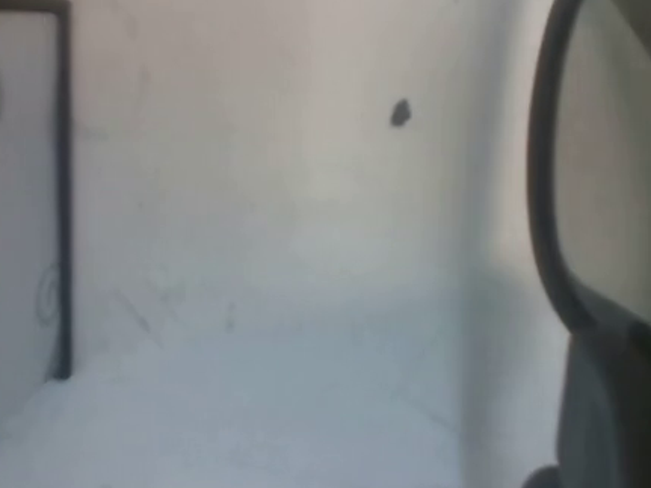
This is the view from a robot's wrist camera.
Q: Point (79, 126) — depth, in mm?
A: 157 mm
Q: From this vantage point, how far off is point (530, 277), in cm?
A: 15.2 cm
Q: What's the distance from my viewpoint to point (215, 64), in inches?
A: 6.0 in
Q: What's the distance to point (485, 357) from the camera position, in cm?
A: 15.6 cm
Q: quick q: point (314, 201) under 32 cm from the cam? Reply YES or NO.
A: YES
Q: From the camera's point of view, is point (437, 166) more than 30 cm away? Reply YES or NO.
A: NO
